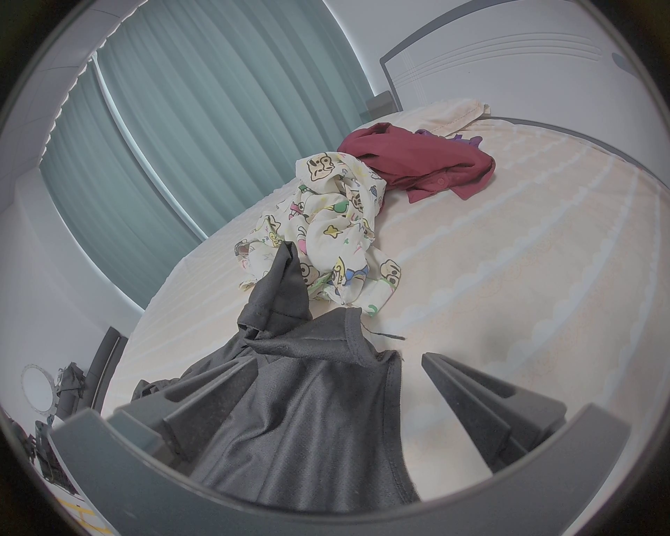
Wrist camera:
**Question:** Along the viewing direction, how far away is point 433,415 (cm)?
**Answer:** 9.1 cm

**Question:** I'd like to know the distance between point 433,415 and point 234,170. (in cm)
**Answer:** 159.3 cm

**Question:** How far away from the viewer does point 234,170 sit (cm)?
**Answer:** 116.4 cm

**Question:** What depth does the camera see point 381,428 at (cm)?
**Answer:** 9.8 cm

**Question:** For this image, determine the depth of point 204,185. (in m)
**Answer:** 1.158 m

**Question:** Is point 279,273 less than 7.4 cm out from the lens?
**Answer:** No

